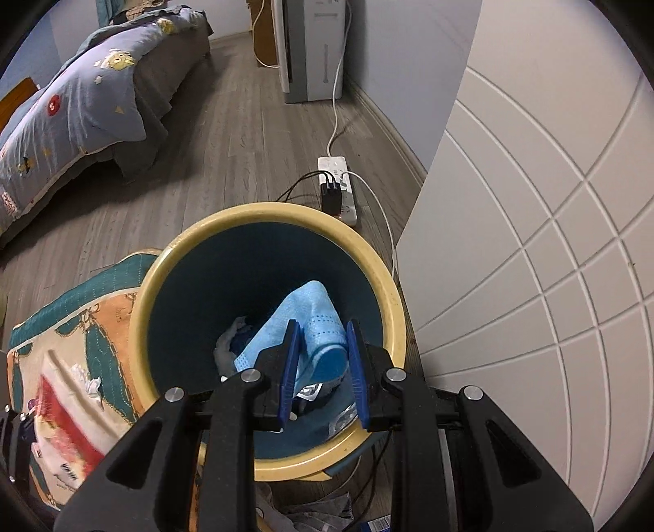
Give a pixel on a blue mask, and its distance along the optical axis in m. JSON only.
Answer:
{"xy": [306, 324], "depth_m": 0.117}

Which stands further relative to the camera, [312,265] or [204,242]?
[312,265]

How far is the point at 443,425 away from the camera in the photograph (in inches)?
2.46

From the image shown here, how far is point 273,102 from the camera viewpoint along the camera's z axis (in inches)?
33.76

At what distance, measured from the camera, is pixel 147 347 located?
0.191 metres

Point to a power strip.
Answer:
(348, 201)

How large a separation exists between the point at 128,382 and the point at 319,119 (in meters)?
0.901

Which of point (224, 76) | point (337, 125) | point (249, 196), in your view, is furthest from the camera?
point (224, 76)

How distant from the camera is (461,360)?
0.926 ft

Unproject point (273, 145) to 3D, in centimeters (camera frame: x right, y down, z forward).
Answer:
(-15.6, -38.2, 70.8)

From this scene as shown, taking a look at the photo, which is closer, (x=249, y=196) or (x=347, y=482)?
(x=347, y=482)

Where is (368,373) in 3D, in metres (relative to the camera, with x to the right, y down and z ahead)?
(0.015, 0.036, 0.081)

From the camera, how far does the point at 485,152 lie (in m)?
0.186

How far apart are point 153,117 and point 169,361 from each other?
79.8 cm

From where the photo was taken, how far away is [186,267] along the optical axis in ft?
0.798

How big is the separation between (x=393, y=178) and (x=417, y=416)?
66.5 centimetres

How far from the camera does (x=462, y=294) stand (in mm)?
275

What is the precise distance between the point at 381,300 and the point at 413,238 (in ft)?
0.739

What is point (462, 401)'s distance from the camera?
0.204ft
